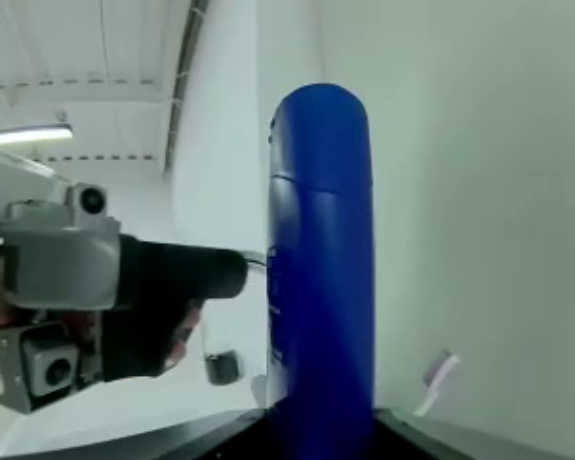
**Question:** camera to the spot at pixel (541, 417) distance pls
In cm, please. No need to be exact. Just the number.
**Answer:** 23

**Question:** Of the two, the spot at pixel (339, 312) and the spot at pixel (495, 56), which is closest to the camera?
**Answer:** spot at pixel (339, 312)

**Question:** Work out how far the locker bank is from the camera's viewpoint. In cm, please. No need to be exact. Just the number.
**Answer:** No locker bank in view

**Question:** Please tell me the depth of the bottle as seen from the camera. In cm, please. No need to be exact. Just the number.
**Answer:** 7

